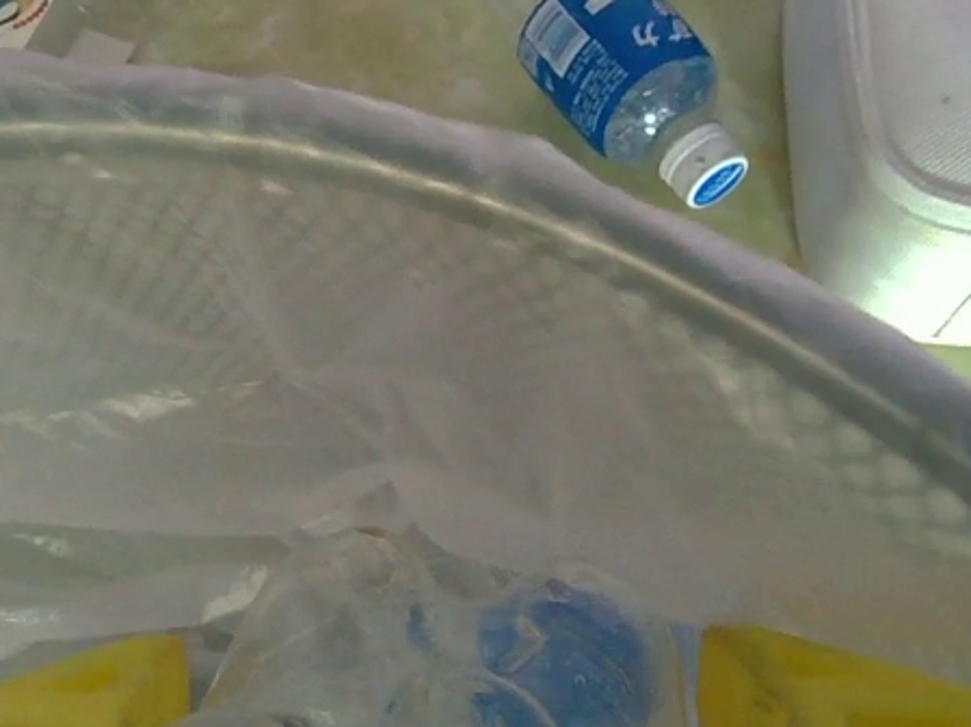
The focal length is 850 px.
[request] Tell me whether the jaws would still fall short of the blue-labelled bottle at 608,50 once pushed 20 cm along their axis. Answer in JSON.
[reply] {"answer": true}
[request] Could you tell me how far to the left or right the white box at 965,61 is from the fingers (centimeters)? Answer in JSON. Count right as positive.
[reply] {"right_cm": 18.3}
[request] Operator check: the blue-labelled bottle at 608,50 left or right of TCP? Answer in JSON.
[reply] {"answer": "right"}
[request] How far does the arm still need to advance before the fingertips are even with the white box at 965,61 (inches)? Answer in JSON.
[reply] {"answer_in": 9.2}
